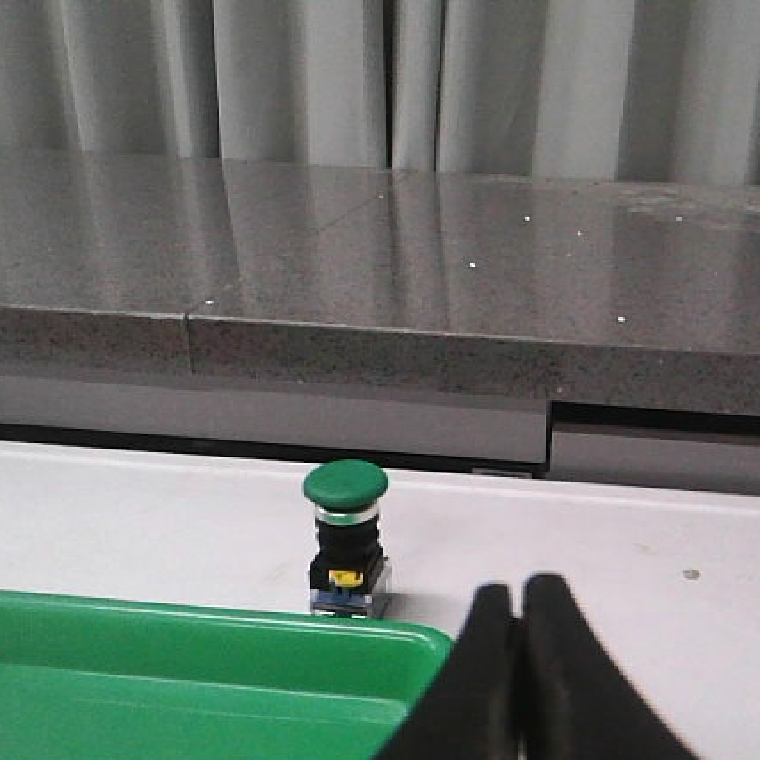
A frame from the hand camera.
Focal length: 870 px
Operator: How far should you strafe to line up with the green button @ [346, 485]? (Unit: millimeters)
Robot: Approximately 80mm to the left.
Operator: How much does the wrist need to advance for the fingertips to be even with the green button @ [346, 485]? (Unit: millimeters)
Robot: That'd be 260mm.
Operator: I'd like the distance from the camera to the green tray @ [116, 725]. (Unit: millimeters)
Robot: Depth: 359mm.
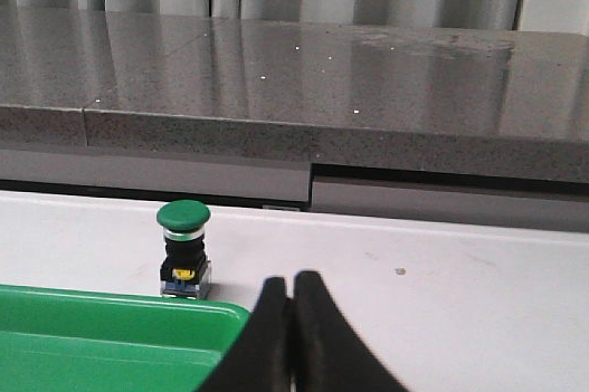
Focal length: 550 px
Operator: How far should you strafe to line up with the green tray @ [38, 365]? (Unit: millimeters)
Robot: Approximately 166mm to the left.
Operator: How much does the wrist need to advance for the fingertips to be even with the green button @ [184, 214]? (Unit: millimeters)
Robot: That'd be 258mm.
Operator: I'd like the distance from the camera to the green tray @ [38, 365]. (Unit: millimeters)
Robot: Depth: 360mm.
